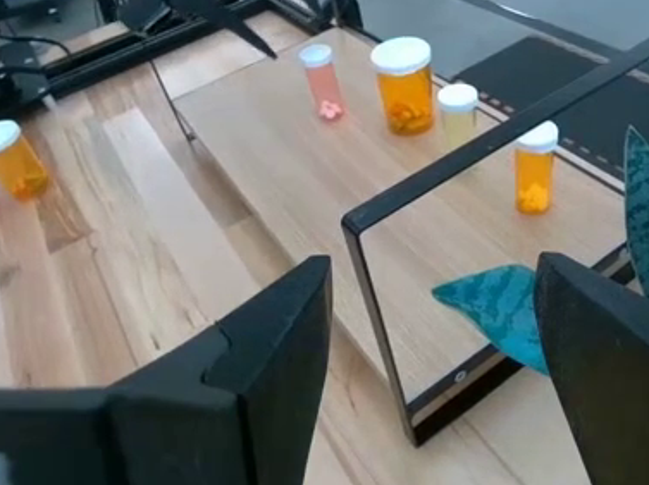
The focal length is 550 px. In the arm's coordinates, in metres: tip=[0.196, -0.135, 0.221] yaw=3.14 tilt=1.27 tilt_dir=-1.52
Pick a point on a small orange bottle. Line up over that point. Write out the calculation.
Small orange bottle: pixel (536, 167)
Spot straight below the gripper: below the image
Error right in the image ~ 0.064 m
Error up in the image ~ 0.201 m
Image right, in the arm's axes = (cos(yaw), sin(yaw)) = (cos(3.14), sin(3.14)) = (-1.000, 0.002)
Image up, in the arm's axes = (-sin(yaw), cos(yaw)) = (-0.002, -1.000)
Move = error right * image right + error up * image up = 0.064 * (-1.000, 0.002) + 0.201 * (-0.002, -1.000) = (-0.064, -0.201) m
Goal = tip + move = (0.196, -0.135) + (-0.064, -0.201) = (0.132, -0.336) m
Length of the move = sqrt((-0.064)**2 + (-0.201)**2) = 0.211 m
Lined up before the move (within 0.02 m)? 0.211 >= 0.02, so no
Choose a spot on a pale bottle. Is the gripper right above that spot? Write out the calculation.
Pale bottle: pixel (455, 107)
Spot straight below the gripper: below the image
Error right in the image ~ 0.021 m
Error up in the image ~ 0.244 m
Image right, in the arm's axes = (cos(yaw), sin(yaw)) = (cos(3.14), sin(3.14)) = (-1.000, 0.002)
Image up, in the arm's axes = (-sin(yaw), cos(yaw)) = (-0.002, -1.000)
Move = error right * image right + error up * image up = 0.021 * (-1.000, 0.002) + 0.244 * (-0.002, -1.000) = (-0.021, -0.244) m
Goal = tip + move = (0.196, -0.135) + (-0.021, -0.244) = (0.175, -0.379) m
Length of the move = sqrt((-0.021)**2 + (-0.244)**2) = 0.245 m
Lined up (within 0.02 m)? 0.245 >= 0.02, so no
